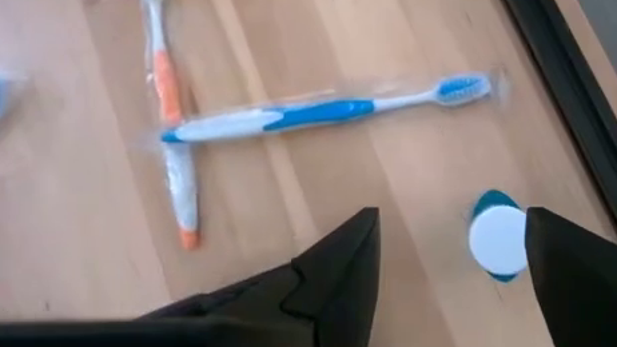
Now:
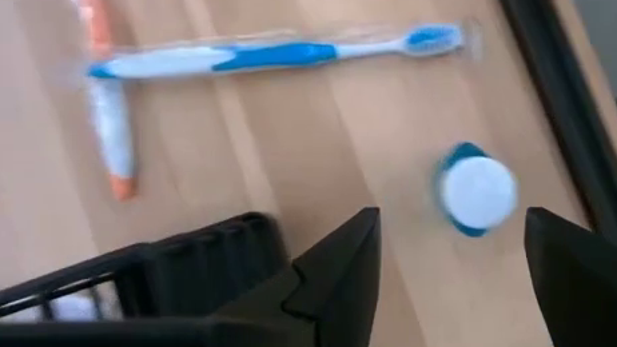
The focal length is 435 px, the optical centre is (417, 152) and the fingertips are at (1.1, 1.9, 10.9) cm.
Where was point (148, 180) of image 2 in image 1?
[211, 232]
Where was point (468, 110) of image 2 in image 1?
[501, 154]
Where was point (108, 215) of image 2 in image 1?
[178, 265]
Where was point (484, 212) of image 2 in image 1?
[508, 260]
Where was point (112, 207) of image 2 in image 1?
[181, 258]
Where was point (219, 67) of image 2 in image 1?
[269, 127]
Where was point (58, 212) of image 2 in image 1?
[137, 264]
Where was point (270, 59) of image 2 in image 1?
[314, 116]
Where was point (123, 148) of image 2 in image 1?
[190, 204]
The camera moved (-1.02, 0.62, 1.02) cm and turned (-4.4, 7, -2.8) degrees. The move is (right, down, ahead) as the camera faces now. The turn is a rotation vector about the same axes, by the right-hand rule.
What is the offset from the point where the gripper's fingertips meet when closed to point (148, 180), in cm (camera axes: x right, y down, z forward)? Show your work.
Match in image 1: (211, 232)
Lens distortion: small
With the camera's turn undone = (211, 232) rotated by (4.4, -7, 2.8) degrees = (141, 190)
Shift in y = 190 - 180 = 10 px
Pixels from centre = 190 - 152 = 38 px
Depth = (focal length * move down - pixels from centre * move ahead) / shift = (435 * 0.62 - 38 * 1.02) / 10 = (269.7 - 38.76) / 10 = 230.94 / 10 = 23.1 cm
Right of the camera = (x - centre x) * depth / focal length = (148 - 417) * 23.1 / 435 = -14.3 cm
Down from the camera = (y - centre y) * depth / focal length = (180 - 152) * 23.1 / 435 = 1.5 cm
Offset = (right, down, depth) - fingertips = (-14.3, 1.5, 23.1) - (1.1, 1.9, 10.9) = (-15.4, -0.4, 12.2) cm
Between the fingers? no
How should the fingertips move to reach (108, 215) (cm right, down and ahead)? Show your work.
Match in image 1: (178, 265)
Lens distortion: small
With the camera's turn undone = (178, 265) rotated by (4.4, -7, 2.8) degrees = (103, 224)
Shift in y = 224 - 215 = 9 px, too small to triangulate
Estimated depth: about 22.4 cm
Right of the camera: about -16.1 cm
Down from the camera: about 3.3 cm
Offset = (right, down, depth) - fingertips = (-16.1, 3.3, 22.4) - (1.1, 1.9, 10.9) = (-17.2, 1.4, 11.5) cm
Between the fingers? no
